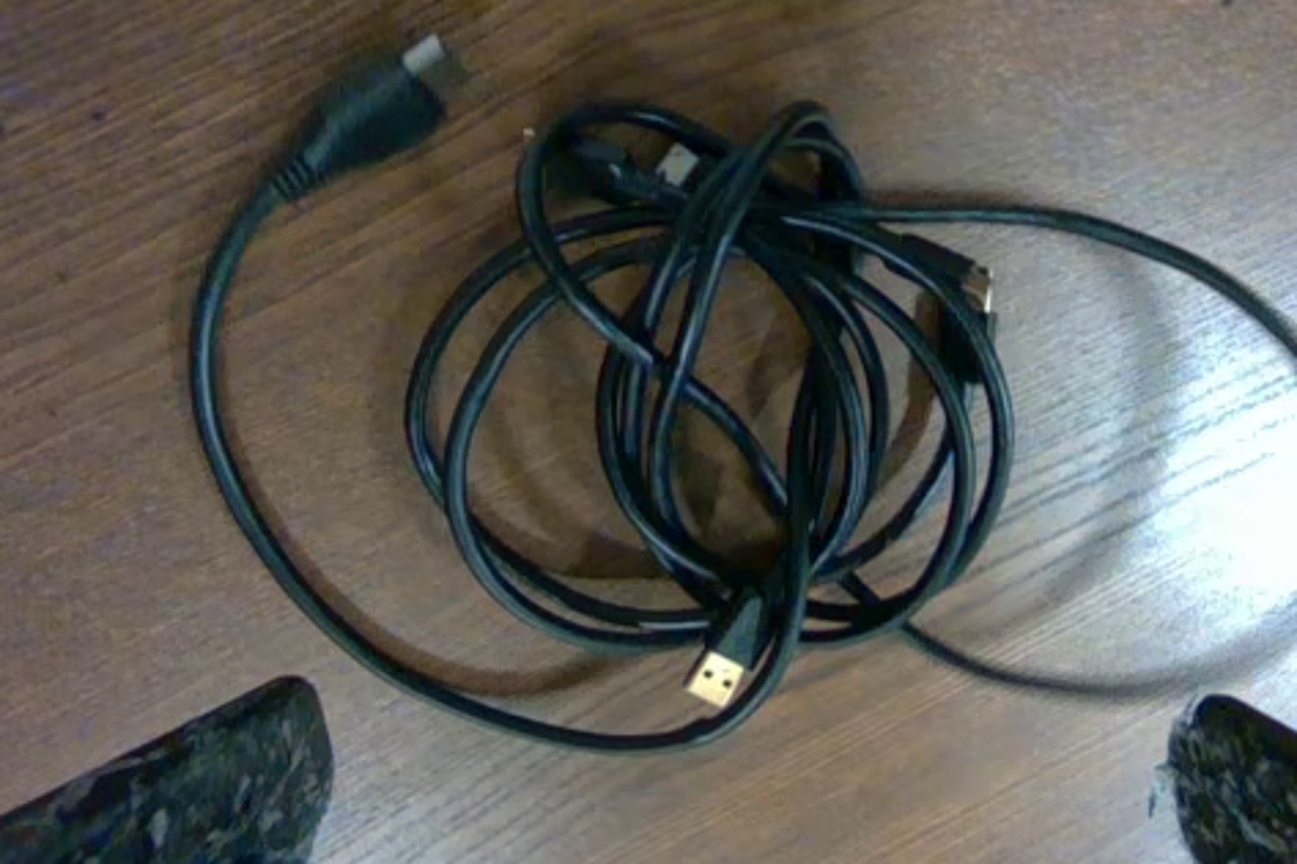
the small plug near column 382, row 105 z distance from camera:
210 mm.
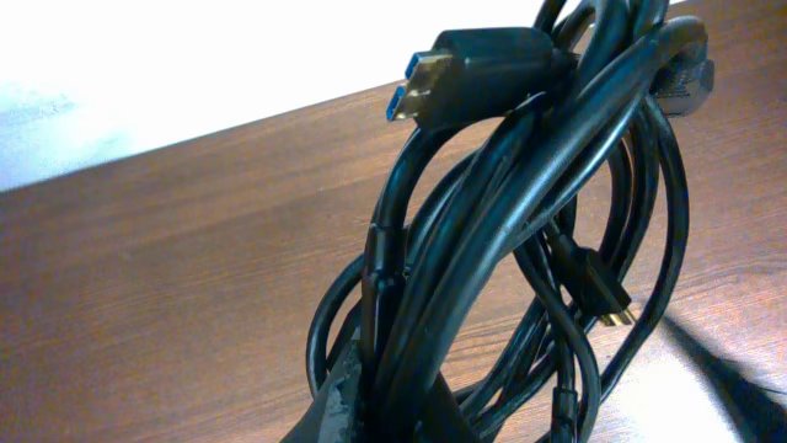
the blocky black connector near column 485, row 67 z distance from camera:
70 mm.
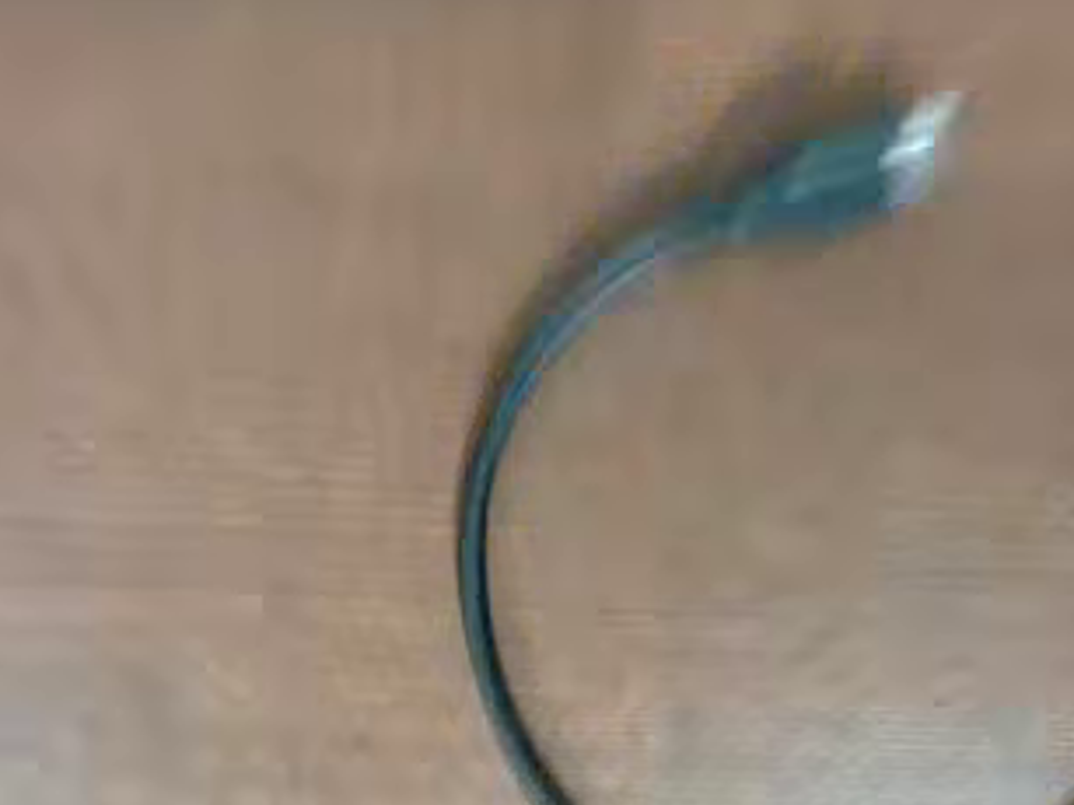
the small plug z distance from camera:
227 mm.
